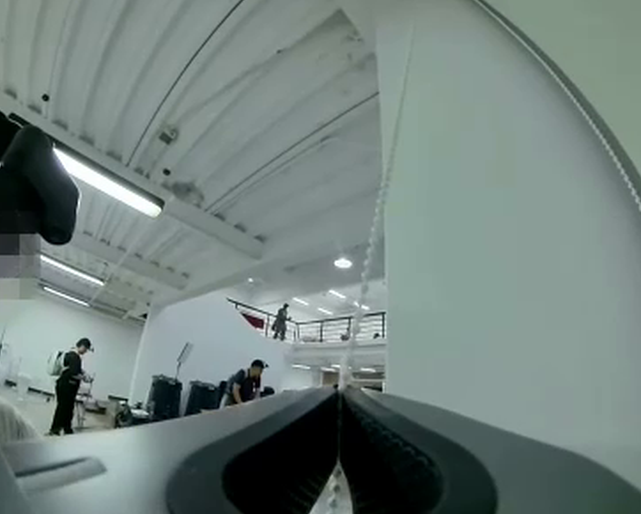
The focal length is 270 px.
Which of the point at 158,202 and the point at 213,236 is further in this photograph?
the point at 213,236

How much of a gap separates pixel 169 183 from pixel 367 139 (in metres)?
1.46

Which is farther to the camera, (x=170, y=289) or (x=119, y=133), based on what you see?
(x=170, y=289)

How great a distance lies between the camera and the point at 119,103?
1234 millimetres

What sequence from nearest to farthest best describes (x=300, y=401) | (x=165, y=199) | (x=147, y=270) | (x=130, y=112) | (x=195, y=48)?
(x=300, y=401) → (x=195, y=48) → (x=130, y=112) → (x=165, y=199) → (x=147, y=270)

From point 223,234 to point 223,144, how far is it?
35.27 inches

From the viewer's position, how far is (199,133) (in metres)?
1.44

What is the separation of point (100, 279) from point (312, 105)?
13.655ft

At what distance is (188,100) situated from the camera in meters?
1.24

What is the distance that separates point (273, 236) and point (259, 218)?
0.26 m

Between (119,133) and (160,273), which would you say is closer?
(119,133)

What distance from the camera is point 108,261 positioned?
9.401 ft

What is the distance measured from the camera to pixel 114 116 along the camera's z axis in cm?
130.6

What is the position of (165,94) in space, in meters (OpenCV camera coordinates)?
(-0.833, -0.853, 1.205)

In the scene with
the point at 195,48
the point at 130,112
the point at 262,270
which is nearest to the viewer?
the point at 195,48

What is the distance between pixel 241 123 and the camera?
1.36m

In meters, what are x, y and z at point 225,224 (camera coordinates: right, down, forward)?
(-0.806, -0.278, 2.222)

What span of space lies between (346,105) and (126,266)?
3270mm

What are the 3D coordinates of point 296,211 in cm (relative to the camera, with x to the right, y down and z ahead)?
(-18.4, -34.5, 202.5)

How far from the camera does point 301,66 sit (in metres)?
1.05

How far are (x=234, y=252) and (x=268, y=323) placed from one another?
2369 millimetres

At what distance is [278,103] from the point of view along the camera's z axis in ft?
4.06

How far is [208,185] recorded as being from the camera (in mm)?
1843
